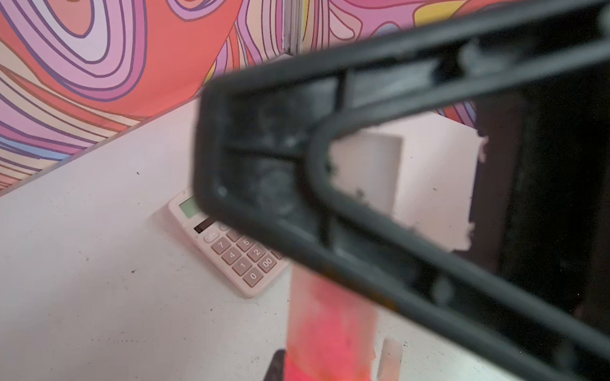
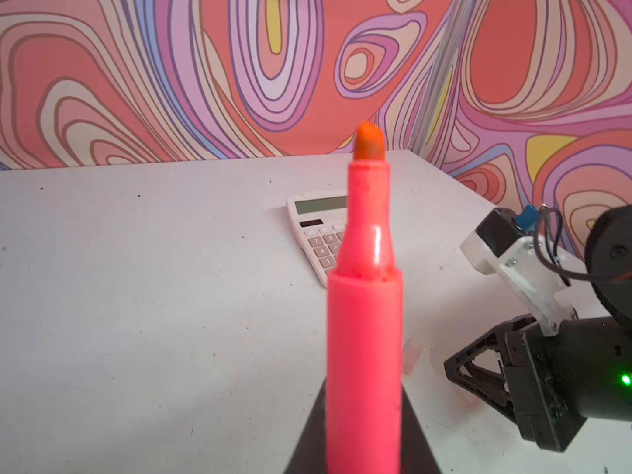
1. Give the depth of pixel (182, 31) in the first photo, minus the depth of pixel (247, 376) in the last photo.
307 millimeters
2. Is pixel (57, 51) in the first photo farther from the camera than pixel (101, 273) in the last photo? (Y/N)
Y
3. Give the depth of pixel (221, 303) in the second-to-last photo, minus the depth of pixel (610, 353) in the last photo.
189 millimeters
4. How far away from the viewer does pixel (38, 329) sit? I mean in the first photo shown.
About 311 millimeters
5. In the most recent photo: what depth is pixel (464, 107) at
About 711 millimeters
